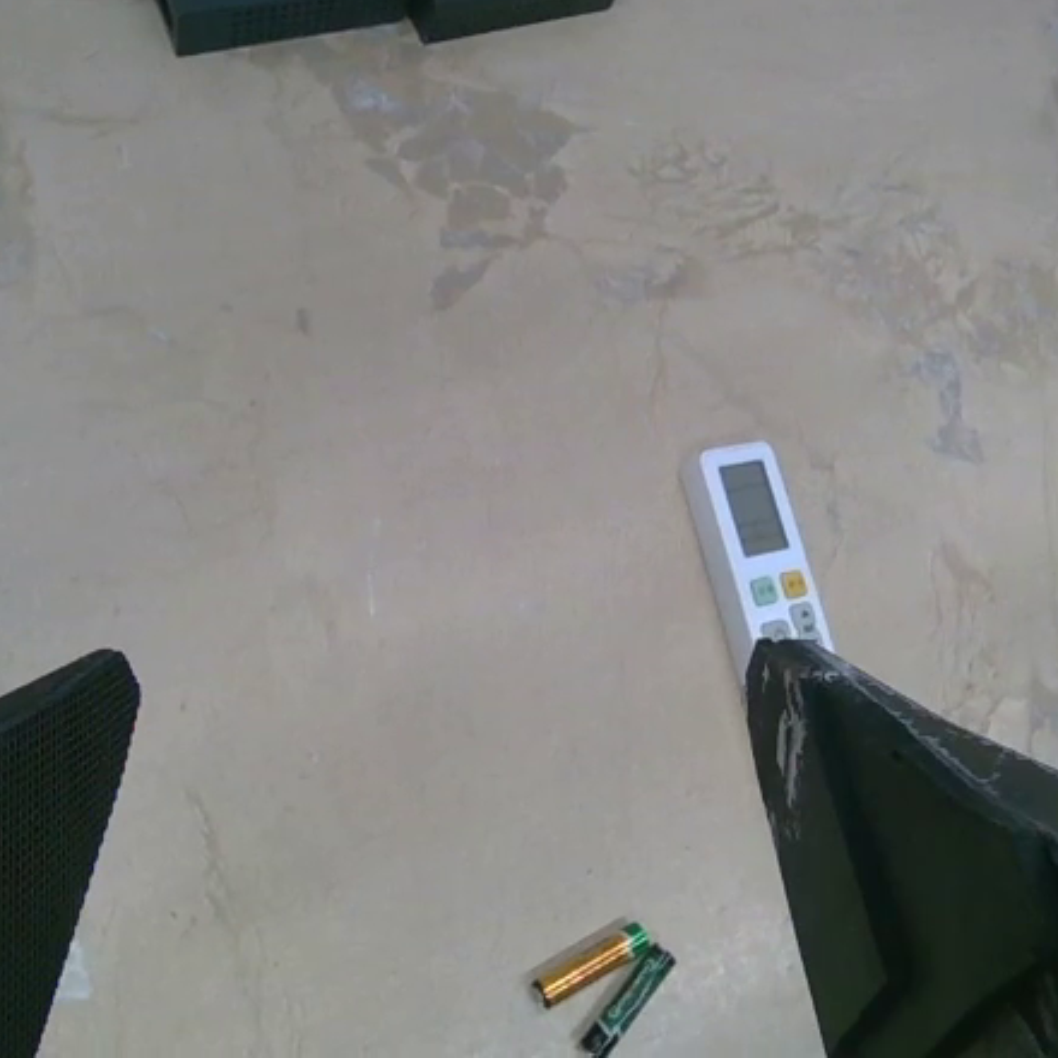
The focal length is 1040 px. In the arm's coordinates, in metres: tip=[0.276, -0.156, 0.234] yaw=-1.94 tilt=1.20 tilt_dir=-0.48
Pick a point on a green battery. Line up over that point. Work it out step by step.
Green battery: at (652, 967)
Where the gripper would land: (295, 774)
Offset right in the picture ≈ 0.127 m
Offset up in the picture ≈ -0.063 m
Picture right, in the arm's axes = (cos(yaw), sin(yaw)) = (cos(-1.94), sin(-1.94)) = (-0.361, -0.933)
Picture up, in the arm's axes = (-sin(yaw), cos(yaw)) = (0.933, -0.361)
Move = offset right × picture right + offset up × picture up = 0.127 × (-0.361, -0.933) + (-0.063) × (0.933, -0.361) = (-0.105, -0.096) m
New position = tip + move = (0.276, -0.156) + (-0.105, -0.096) = (0.171, -0.252) m
Distance to move = √((-0.105)² + (-0.096)²) = 0.142 m
Already lined up (within 0.02 m)? 0.142 ≥ 0.02, so no
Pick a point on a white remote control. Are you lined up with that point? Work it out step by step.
White remote control: at (744, 518)
Where the gripper would land: (295, 774)
Offset right in the picture ≈ 0.166 m
Offset up in the picture ≈ 0.101 m
Picture right, in the arm's axes = (cos(yaw), sin(yaw)) = (cos(-1.94), sin(-1.94)) = (-0.361, -0.933)
Picture up, in the arm's axes = (-sin(yaw), cos(yaw)) = (0.933, -0.361)
Move = offset right × picture right + offset up × picture up = 0.166 × (-0.361, -0.933) + 0.101 × (0.933, -0.361) = (0.034, -0.191) m
New position = tip + move = (0.276, -0.156) + (0.034, -0.191) = (0.310, -0.347) m
Distance to move = √(0.034² + (-0.191)²) = 0.194 m
Lined up (within 0.02 m)? 0.194 ≥ 0.02, so no
